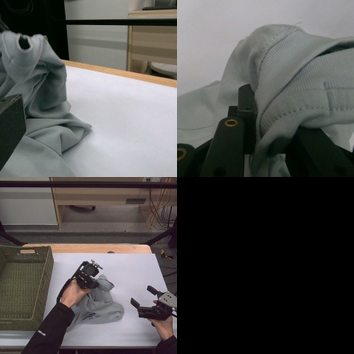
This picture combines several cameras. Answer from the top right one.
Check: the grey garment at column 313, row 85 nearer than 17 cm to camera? Yes
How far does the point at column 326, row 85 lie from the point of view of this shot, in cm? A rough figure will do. 8 cm
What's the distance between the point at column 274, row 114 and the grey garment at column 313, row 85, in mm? 22 mm
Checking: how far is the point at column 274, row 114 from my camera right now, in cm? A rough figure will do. 8 cm
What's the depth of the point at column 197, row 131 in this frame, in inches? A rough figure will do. 8 in
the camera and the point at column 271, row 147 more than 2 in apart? Yes
